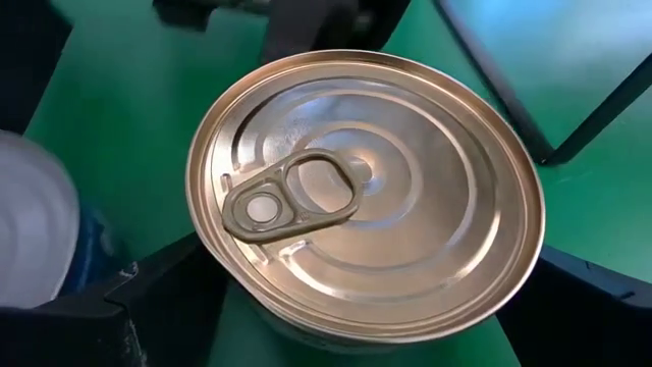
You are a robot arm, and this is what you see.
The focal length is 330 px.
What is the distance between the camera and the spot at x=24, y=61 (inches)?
4.6

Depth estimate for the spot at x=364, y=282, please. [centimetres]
7.6

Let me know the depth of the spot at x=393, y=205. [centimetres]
8.7

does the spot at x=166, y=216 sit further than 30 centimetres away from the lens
no

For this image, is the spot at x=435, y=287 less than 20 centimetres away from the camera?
yes

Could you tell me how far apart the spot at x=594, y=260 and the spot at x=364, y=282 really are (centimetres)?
11.3

